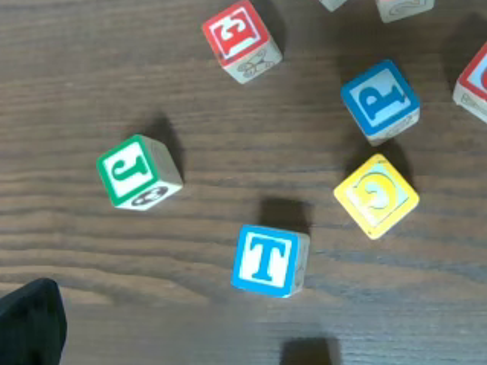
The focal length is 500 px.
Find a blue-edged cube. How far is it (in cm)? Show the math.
Location: (380, 100)
Opposite edges: (355, 120), (408, 85)
Span in the image = √((408 − 355)² + (120 − 85)²) = 64 px
Actual span ≈ 3.1 cm
Depth = focal length × actual span ÷ span in the image = 500 × 3.1 ÷ 64 = 24.2 cm
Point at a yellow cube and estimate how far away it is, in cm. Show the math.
Location: (377, 196)
Opposite edges: (355, 171), (397, 221)
Span in the image = √((397 − 355)² + (221 − 171)²) = 65 px
Actual span ≈ 3.0 cm
Depth = focal length × actual span ÷ span in the image = 500 × 3.0 ÷ 65 = 23.1 cm
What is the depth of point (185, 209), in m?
0.284
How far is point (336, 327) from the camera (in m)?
0.254
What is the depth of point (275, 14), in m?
0.297
